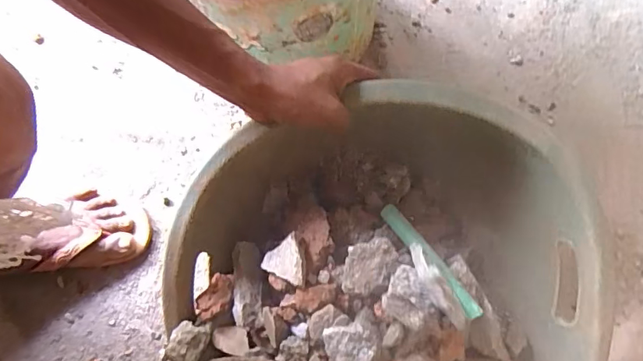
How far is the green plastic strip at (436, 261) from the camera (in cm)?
45.9
